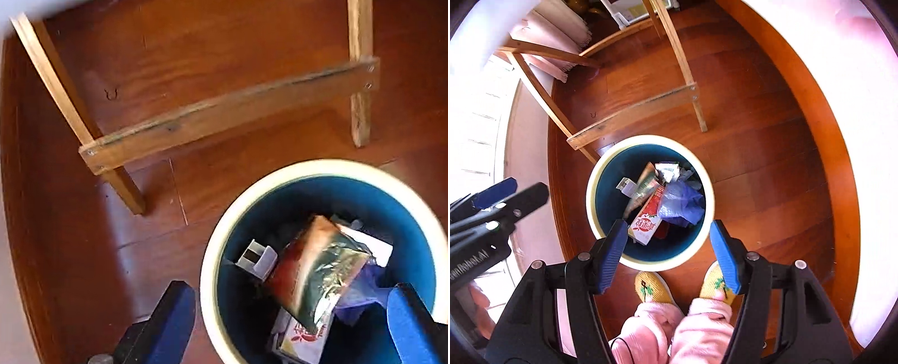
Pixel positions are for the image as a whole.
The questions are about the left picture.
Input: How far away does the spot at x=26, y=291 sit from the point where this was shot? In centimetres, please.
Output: 57.8 centimetres.
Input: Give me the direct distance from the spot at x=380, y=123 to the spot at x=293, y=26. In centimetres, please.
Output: 25.9 centimetres.
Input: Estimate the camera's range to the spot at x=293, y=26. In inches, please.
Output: 26.4 inches.
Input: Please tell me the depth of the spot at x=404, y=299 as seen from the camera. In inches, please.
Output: 3.8 inches.
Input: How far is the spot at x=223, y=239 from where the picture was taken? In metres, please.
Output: 0.371 metres.
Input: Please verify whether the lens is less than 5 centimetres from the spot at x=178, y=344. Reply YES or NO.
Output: NO.
